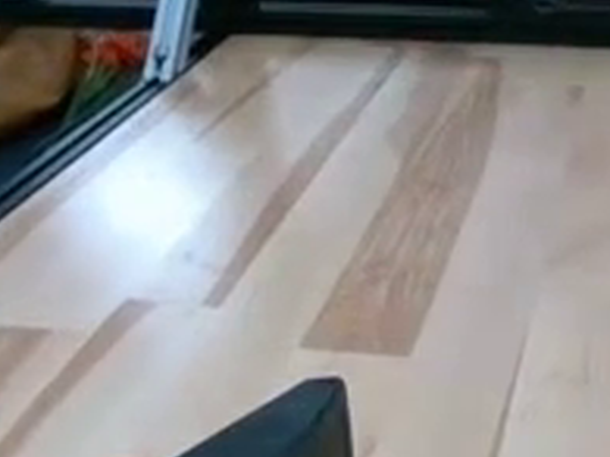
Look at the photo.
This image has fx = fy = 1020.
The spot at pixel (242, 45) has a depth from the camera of 800mm.
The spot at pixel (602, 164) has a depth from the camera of 551mm.
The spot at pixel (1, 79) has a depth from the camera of 1453mm.
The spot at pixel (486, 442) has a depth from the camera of 353mm.
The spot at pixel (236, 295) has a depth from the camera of 464mm.
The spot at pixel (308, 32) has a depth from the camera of 816mm.
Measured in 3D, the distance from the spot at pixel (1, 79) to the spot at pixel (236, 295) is 1076mm.
